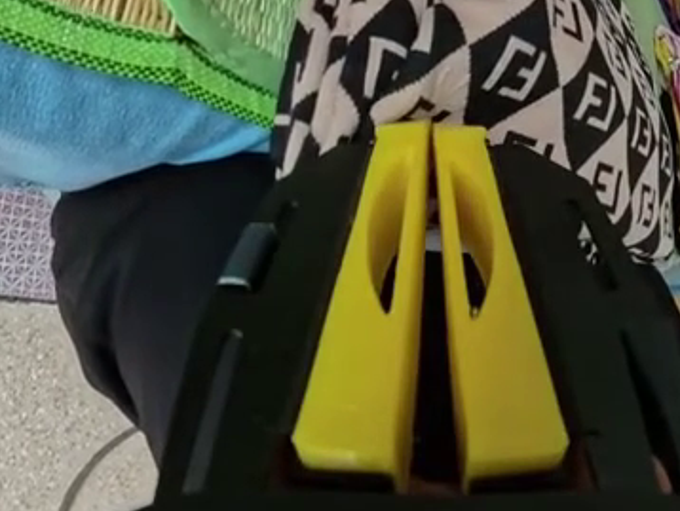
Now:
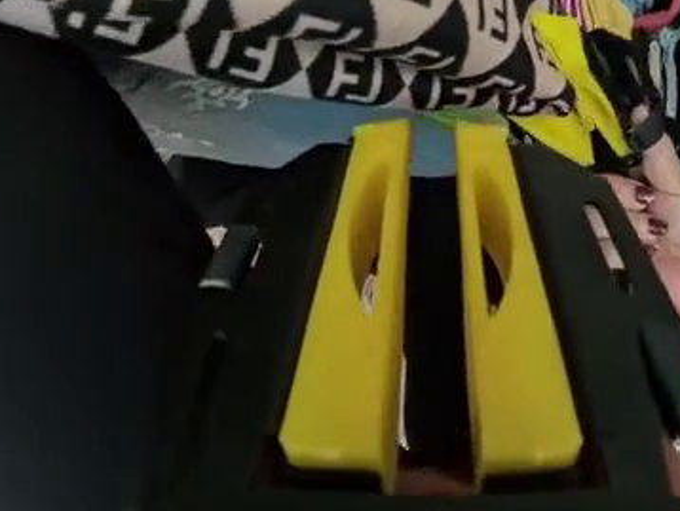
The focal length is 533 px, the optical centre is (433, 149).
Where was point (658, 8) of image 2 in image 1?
out of view
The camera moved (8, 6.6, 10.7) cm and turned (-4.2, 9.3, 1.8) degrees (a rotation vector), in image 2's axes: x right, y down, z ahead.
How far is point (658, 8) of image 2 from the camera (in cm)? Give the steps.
Same point in image 1: out of view, so can't triangulate
Depth by eye ≈ 177.6 cm
